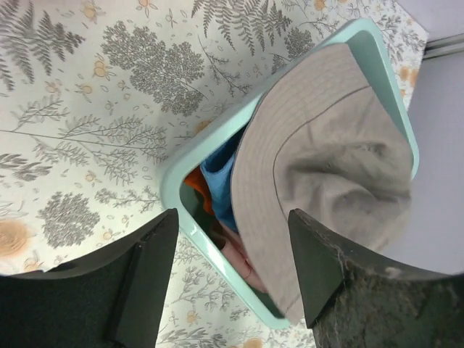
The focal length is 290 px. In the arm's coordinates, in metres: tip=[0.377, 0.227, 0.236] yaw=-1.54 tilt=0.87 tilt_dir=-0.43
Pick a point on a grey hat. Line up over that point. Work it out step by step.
Grey hat: at (322, 151)
Where the gripper would land: (149, 172)
Gap right in the image: about 0.147 m
Gap up in the image: about 0.026 m
Image right, in the arm's axes = (cos(yaw), sin(yaw)) = (cos(-1.54), sin(-1.54)) = (0.031, -1.000)
Image up, in the arm's axes = (-sin(yaw), cos(yaw)) = (1.000, 0.031)
Move = gap right * image right + gap up * image up = 0.147 * (0.031, -1.000) + 0.026 * (1.000, 0.031) = (0.031, -0.146) m
Goal = tip + move = (0.377, 0.227) + (0.031, -0.146) = (0.408, 0.081) m
Length of the move = sqrt(0.031^2 + (-0.146)^2) = 0.149 m
Already lined up (within 0.02 m)? 0.149 >= 0.02, so no
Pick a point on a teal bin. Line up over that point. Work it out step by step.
Teal bin: at (361, 34)
Where the gripper would land: (149, 172)
Gap right in the image: about 0.199 m
Gap up in the image: about 0.151 m
Image right, in the arm's axes = (cos(yaw), sin(yaw)) = (cos(-1.54), sin(-1.54)) = (0.031, -1.000)
Image up, in the arm's axes = (-sin(yaw), cos(yaw)) = (1.000, 0.031)
Move = gap right * image right + gap up * image up = 0.199 * (0.031, -1.000) + 0.151 * (1.000, 0.031) = (0.157, -0.194) m
Goal = tip + move = (0.377, 0.227) + (0.157, -0.194) = (0.534, 0.033) m
Length of the move = sqrt(0.157^2 + (-0.194)^2) = 0.250 m
Already lined up (within 0.02 m)? 0.250 >= 0.02, so no
